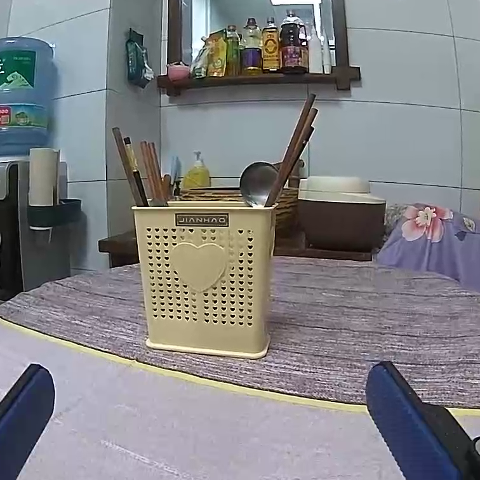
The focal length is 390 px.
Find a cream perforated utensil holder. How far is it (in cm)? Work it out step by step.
Location: (203, 256)
Edge pixels: (142, 279), (270, 279)
Size in the image = 270 - 142 = 128 px
Physical size ~ 13.2 cm
Distance from the camera = focal length * physical size / size in the image = 390 * 13.2 / 128 = 40.2 cm
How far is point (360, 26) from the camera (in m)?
1.21
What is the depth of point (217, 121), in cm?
145.3
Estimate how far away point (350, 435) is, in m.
0.25
